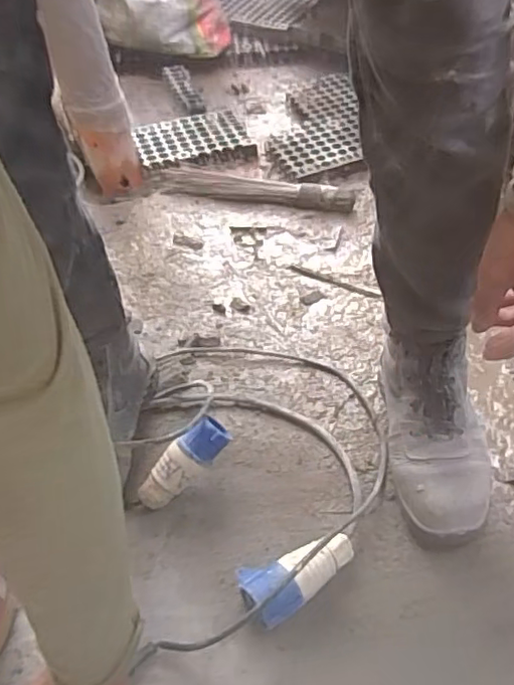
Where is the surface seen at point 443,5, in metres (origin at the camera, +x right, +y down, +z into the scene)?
(0.109, -0.193, 0.344)

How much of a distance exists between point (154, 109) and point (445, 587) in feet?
4.082

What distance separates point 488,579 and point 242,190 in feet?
2.729

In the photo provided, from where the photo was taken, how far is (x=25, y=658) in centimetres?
59.0

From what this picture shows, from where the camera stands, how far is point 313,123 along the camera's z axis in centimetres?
124.8

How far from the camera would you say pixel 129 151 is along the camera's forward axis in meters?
1.167

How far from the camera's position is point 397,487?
64.4cm

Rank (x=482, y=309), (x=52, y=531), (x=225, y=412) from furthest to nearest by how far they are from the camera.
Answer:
(x=225, y=412) → (x=482, y=309) → (x=52, y=531)

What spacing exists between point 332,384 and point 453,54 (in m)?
0.479

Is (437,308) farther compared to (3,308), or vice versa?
(437,308)

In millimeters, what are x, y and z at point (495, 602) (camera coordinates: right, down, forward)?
(243, 266, 550)

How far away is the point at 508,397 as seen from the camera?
0.730 meters

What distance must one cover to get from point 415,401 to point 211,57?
117.4cm

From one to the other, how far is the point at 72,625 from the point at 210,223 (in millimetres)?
779

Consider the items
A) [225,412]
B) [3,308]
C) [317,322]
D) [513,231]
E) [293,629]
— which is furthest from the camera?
[317,322]

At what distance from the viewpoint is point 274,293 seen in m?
0.931

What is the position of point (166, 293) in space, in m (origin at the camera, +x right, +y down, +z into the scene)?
(-0.133, -0.073, 0.966)

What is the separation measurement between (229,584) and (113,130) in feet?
2.714

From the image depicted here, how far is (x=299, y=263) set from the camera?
0.971 m

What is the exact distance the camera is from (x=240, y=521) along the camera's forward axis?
666 mm

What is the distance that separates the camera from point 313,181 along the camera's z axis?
112.9 centimetres

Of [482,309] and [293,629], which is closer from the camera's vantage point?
[482,309]
